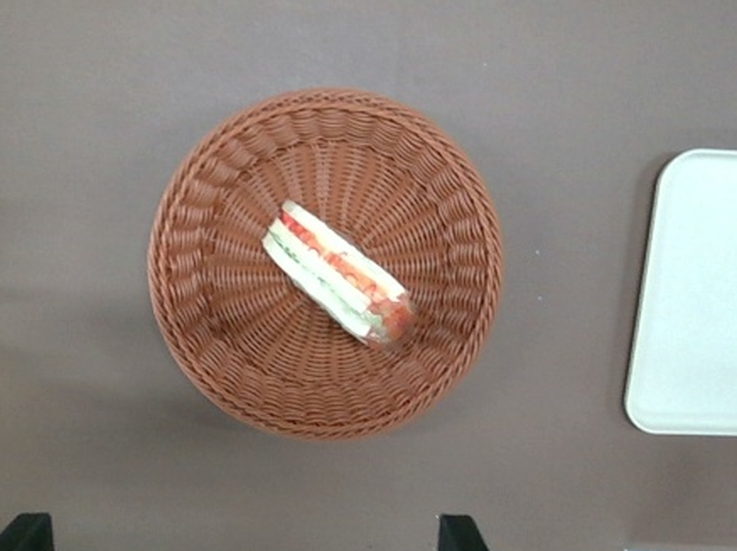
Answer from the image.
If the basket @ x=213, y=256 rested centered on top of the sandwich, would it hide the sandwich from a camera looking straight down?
Yes

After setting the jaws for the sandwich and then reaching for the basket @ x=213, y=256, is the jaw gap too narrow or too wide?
Too narrow

